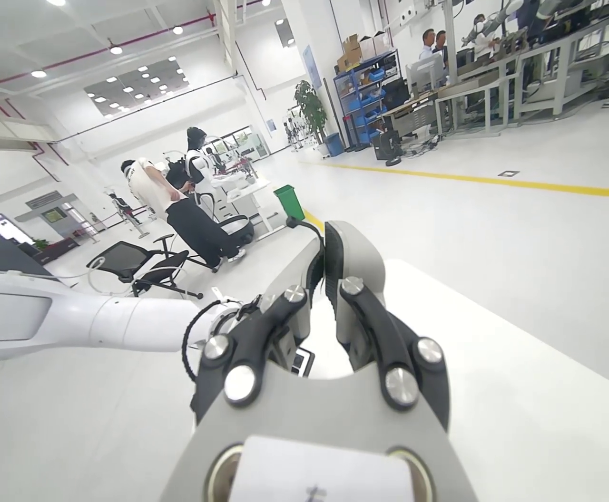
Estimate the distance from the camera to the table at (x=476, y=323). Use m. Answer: approx. 0.39m
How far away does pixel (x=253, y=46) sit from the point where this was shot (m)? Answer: approx. 5.87m
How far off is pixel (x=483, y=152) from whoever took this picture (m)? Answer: approx. 2.57m
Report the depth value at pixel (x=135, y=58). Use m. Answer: approx. 5.32m
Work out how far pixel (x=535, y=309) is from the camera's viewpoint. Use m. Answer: approx. 1.01m
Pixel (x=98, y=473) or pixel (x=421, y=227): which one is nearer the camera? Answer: pixel (x=98, y=473)
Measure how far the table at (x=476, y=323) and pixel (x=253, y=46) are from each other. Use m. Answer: approx. 7.99m
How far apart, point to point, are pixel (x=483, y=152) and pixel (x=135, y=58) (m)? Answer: approx. 7.99m
